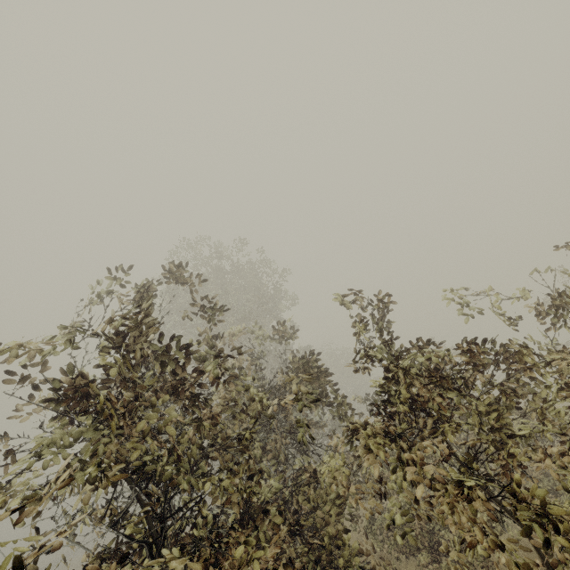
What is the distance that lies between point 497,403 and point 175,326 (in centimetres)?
1750

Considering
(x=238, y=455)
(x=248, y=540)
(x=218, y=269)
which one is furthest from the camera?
(x=218, y=269)

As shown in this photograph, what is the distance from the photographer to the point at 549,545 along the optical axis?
1.85 meters

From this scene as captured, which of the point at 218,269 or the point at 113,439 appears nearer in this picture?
the point at 113,439

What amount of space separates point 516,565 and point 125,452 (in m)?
3.25

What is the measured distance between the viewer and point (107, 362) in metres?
2.72

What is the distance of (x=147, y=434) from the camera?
293 cm

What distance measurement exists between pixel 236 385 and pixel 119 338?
348 centimetres

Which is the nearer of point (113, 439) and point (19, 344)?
point (19, 344)

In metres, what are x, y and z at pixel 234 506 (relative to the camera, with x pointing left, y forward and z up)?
(0.59, 3.36, -2.61)

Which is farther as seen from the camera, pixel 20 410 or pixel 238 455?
pixel 238 455

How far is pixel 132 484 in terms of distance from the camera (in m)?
3.22

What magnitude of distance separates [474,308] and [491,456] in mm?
1916

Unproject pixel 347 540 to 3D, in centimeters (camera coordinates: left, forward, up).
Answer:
(-102, 462, -413)

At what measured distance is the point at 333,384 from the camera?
6.28m

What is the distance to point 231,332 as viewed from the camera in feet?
25.4

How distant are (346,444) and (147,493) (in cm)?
227

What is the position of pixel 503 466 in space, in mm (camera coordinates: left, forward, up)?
(-2394, 3121, -1985)

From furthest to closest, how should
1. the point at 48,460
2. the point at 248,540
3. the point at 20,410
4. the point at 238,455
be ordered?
the point at 238,455
the point at 20,410
the point at 248,540
the point at 48,460

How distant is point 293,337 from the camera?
6.80 m

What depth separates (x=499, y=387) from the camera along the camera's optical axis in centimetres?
336

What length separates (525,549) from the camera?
2008 mm
